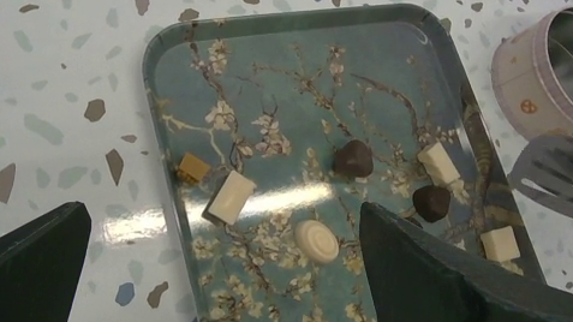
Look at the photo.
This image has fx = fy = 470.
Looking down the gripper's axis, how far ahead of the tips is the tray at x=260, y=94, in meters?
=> 0.206 m
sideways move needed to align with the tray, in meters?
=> Right: 0.020 m
